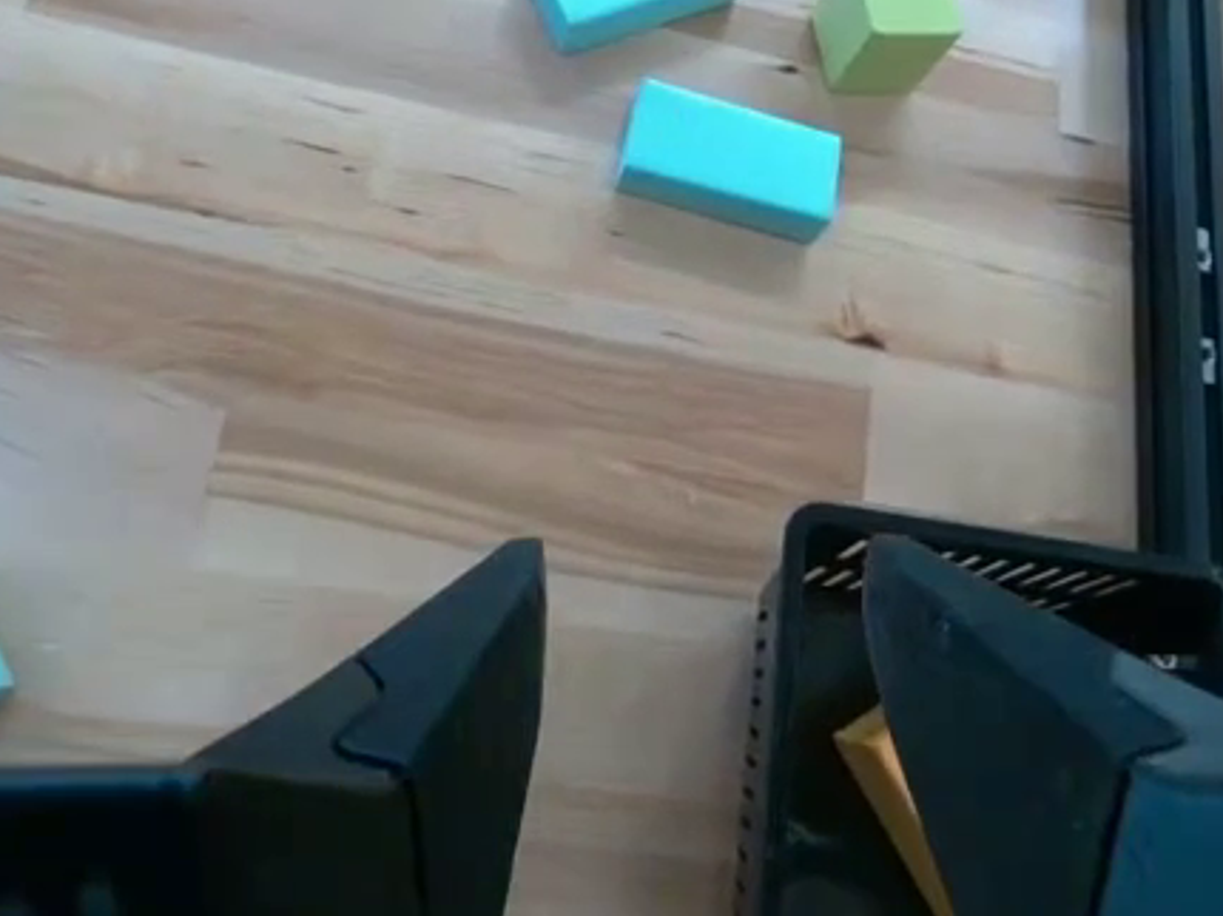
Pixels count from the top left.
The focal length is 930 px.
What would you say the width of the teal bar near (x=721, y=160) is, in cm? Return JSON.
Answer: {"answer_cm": 3.2}
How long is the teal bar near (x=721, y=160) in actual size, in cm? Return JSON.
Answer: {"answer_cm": 6.2}
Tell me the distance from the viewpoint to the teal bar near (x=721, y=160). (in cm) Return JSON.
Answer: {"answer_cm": 26.1}
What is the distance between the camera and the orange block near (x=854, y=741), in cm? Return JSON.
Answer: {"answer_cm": 22.7}
